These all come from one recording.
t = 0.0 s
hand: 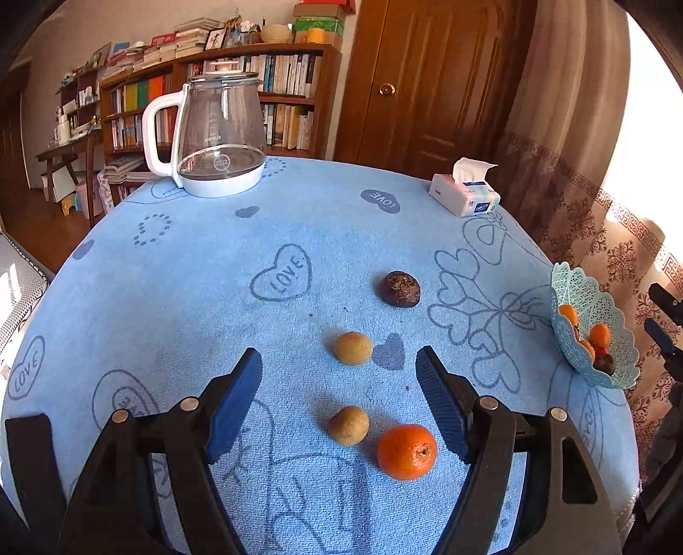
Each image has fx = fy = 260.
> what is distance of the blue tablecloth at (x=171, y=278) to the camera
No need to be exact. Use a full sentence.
The picture puts the blue tablecloth at (x=171, y=278) at a depth of 9 inches.
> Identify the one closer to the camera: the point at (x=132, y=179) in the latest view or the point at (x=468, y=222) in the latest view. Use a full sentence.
Of the point at (x=132, y=179) in the latest view and the point at (x=468, y=222) in the latest view, the camera is closer to the point at (x=468, y=222) in the latest view.
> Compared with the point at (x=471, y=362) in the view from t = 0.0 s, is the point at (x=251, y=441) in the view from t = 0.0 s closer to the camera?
yes
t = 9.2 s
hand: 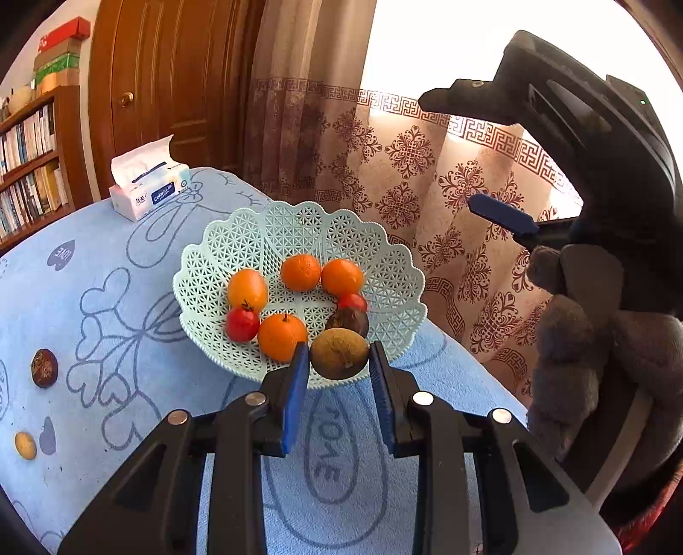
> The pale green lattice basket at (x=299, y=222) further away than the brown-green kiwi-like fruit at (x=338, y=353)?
yes
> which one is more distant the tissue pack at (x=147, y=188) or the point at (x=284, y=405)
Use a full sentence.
Of the two, the tissue pack at (x=147, y=188) and the point at (x=284, y=405), the farther is the tissue pack at (x=147, y=188).
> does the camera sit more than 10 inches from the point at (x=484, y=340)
yes
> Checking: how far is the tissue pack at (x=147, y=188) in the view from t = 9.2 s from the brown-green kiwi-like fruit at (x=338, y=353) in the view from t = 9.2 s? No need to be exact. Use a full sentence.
From the tissue pack at (x=147, y=188) in the view from t = 9.2 s to the brown-green kiwi-like fruit at (x=338, y=353) in the view from t = 9.2 s it is 15 inches.
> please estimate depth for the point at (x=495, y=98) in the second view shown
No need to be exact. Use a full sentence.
The point at (x=495, y=98) in the second view shown appears at a camera distance of 3 inches.
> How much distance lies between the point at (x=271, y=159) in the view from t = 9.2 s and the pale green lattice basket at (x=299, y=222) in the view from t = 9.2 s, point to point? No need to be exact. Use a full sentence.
As the crow flies, the point at (x=271, y=159) in the view from t = 9.2 s to the pale green lattice basket at (x=299, y=222) in the view from t = 9.2 s is 28 inches.
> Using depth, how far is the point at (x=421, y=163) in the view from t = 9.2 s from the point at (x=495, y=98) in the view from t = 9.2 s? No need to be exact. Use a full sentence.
The distance from the point at (x=421, y=163) in the view from t = 9.2 s to the point at (x=495, y=98) in the view from t = 9.2 s is 24 inches.
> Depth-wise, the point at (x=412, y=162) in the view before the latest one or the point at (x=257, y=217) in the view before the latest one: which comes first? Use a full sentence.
Looking at the point at (x=412, y=162) in the view before the latest one and the point at (x=257, y=217) in the view before the latest one, the camera sits closer to the point at (x=257, y=217) in the view before the latest one.
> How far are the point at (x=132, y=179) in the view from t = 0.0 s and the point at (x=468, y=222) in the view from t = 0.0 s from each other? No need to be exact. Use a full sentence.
The actual distance between the point at (x=132, y=179) in the view from t = 0.0 s and the point at (x=468, y=222) in the view from t = 0.0 s is close to 76 inches.
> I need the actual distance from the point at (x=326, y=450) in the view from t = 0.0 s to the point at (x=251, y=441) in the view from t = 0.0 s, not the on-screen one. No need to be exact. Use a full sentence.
In the real scene, the point at (x=326, y=450) in the view from t = 0.0 s and the point at (x=251, y=441) in the view from t = 0.0 s are separated by 2 inches, point to point.
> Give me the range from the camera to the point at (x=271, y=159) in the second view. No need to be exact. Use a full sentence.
The point at (x=271, y=159) in the second view appears at a camera distance of 34 inches.
